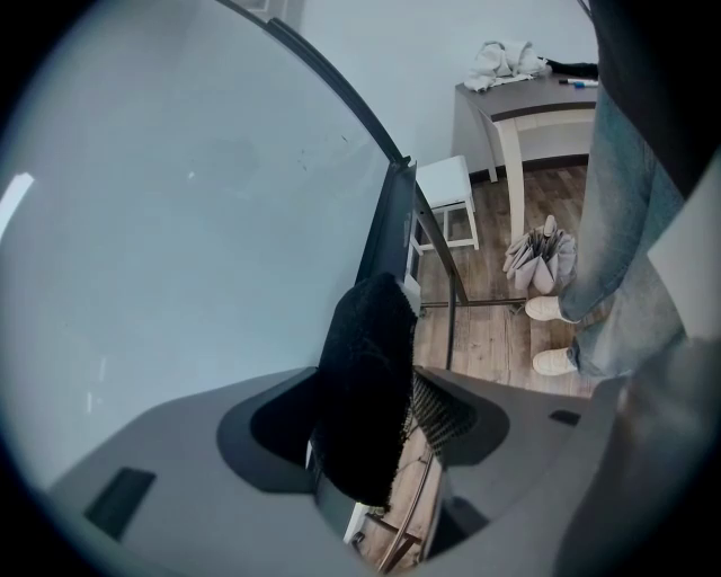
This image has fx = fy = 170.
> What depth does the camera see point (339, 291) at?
About 0.149m.
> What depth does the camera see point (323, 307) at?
About 0.134m.
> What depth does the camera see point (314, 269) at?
About 0.131m.
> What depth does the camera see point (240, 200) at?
About 0.088m.
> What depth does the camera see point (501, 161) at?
About 0.880m.
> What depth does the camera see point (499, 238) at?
About 0.857m.
